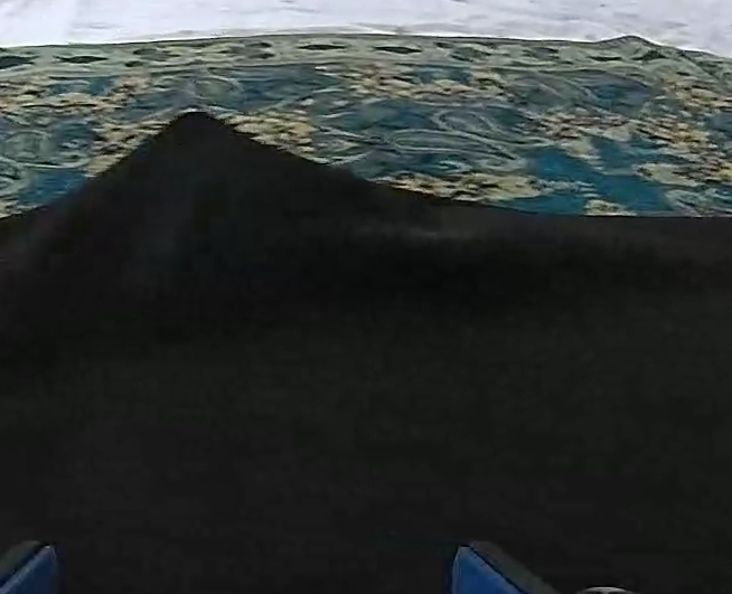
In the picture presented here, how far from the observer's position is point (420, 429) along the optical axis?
0.211 meters

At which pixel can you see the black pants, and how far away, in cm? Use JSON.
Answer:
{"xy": [265, 363], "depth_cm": 22.7}

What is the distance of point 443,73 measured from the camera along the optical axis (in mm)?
536

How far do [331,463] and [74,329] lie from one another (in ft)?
0.278

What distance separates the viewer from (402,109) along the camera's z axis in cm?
45.7

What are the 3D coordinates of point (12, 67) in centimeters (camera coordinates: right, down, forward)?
(-23.8, -16.2, 52.5)

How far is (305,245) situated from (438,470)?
0.089m

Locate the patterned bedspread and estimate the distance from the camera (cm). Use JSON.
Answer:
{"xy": [489, 139], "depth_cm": 41.8}

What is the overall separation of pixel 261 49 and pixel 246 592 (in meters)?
0.470

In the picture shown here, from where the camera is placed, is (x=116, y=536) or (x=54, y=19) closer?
(x=116, y=536)

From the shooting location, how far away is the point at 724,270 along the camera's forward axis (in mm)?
285

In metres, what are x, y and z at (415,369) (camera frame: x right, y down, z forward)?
(0.014, 0.020, 0.230)

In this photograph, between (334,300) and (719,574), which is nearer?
(719,574)

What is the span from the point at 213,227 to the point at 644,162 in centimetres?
25.1

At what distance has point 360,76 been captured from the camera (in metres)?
0.511

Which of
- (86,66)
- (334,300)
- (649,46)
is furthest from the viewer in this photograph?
(649,46)

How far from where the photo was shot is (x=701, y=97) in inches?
21.09

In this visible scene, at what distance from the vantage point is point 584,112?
0.484 m

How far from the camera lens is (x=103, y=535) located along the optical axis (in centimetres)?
17.2
